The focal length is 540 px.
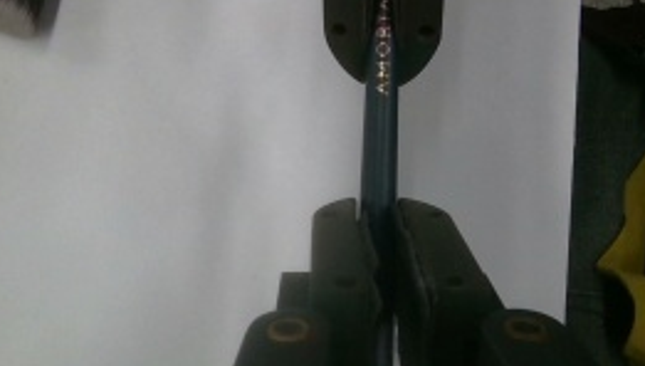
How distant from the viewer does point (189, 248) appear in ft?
0.505

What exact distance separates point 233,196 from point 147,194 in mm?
25

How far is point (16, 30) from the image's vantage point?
0.168 metres

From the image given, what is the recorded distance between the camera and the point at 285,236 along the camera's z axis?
0.158 metres

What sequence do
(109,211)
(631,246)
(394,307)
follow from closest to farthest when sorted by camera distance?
(394,307) → (109,211) → (631,246)

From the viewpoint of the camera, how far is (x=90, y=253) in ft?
0.495

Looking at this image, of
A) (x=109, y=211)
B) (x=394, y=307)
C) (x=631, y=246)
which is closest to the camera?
(x=394, y=307)

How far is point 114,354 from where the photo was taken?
14.3cm

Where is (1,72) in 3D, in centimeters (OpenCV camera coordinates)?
(-9.8, -3.3, 16.5)

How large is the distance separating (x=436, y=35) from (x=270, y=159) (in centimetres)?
7.5

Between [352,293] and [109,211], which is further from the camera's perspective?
[109,211]

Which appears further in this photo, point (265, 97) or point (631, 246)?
point (631, 246)

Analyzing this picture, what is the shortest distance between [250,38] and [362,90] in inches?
1.58

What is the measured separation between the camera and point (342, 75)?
0.177 metres

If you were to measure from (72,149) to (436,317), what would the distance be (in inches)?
5.08

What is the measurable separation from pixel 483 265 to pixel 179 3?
5.06 inches

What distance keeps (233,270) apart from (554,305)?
0.096 metres

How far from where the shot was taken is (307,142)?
0.168 m

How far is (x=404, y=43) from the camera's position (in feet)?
0.347

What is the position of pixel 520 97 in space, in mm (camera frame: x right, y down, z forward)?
(66, -28, 181)

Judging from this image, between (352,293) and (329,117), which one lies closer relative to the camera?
(352,293)

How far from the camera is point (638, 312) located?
194 mm

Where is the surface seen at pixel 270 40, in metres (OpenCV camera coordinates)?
(-0.017, -0.046, 0.179)
